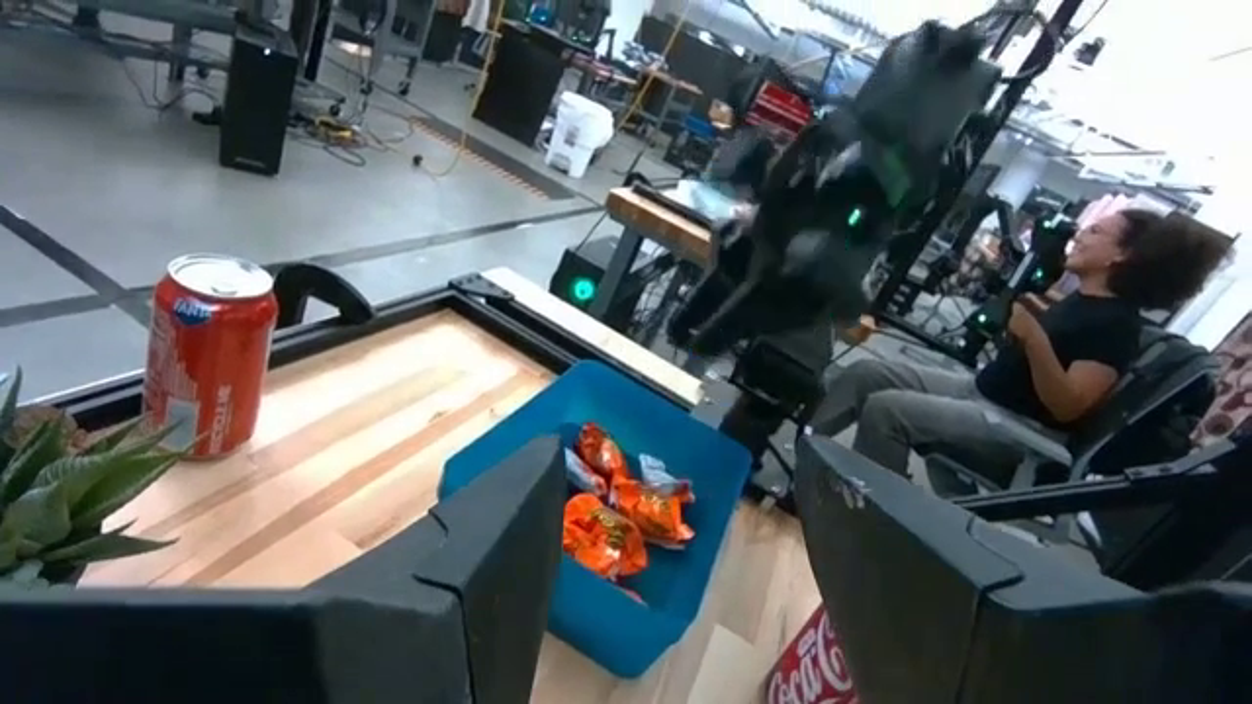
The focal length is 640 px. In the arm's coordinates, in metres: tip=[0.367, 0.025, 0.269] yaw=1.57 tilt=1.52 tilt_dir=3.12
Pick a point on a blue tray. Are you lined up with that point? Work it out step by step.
Blue tray: pixel (619, 632)
Where the gripper would land, going straight down: below the picture
Error right in the picture ≈ 0.082 m
Error up in the picture ≈ 0.197 m
Picture right, in the arm's axes = (cos(yaw), sin(yaw)) = (cos(1.57), sin(1.57)) = (0.001, 1.000)
Picture up, in the arm's axes = (-sin(yaw), cos(yaw)) = (-1.000, 0.001)
Move = error right × picture right + error up × picture up = 0.082 × (0.001, 1.000) + 0.197 × (-1.000, 0.001) = (-0.197, 0.082) m
New position = tip + move = (0.367, 0.025) + (-0.197, 0.082) = (0.170, 0.107) m
Distance to move = √((-0.197)² + 0.082²) = 0.213 m
Lined up (within 0.02 m)? 0.213 ≥ 0.02, so no
